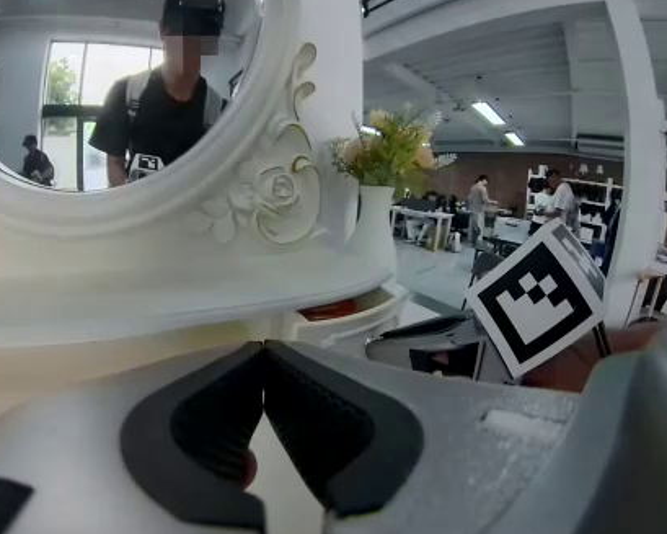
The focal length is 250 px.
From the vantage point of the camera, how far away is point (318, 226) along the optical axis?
0.40 meters

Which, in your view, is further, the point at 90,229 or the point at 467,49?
the point at 467,49

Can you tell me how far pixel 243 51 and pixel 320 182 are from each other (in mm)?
227

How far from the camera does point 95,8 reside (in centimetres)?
9.8

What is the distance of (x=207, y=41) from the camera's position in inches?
7.94

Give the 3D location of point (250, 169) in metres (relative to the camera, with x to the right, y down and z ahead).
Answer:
(-0.104, -0.125, 0.286)

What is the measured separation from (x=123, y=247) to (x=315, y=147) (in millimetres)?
313

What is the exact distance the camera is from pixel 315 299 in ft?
0.84

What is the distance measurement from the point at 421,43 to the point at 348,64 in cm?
236.1

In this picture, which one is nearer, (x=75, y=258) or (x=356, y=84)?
(x=75, y=258)

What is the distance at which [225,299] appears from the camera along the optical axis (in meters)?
0.22

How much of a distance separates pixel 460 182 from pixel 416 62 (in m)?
3.34

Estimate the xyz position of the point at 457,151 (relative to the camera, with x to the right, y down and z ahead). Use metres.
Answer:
(2.910, -2.444, 5.152)

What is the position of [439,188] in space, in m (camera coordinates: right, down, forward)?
(2.424, -1.647, 5.375)

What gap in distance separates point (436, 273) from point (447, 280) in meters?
0.28

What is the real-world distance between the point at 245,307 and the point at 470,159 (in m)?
6.17

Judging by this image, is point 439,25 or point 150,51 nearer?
point 150,51

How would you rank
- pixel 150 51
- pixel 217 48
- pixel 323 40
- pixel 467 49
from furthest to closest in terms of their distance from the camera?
pixel 467 49 → pixel 323 40 → pixel 217 48 → pixel 150 51

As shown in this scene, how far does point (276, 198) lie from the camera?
30.5cm

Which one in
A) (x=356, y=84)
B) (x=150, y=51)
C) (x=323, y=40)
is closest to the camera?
(x=150, y=51)

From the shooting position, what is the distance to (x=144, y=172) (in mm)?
205

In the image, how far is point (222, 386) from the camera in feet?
0.26

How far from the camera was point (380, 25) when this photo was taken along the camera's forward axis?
1.86m
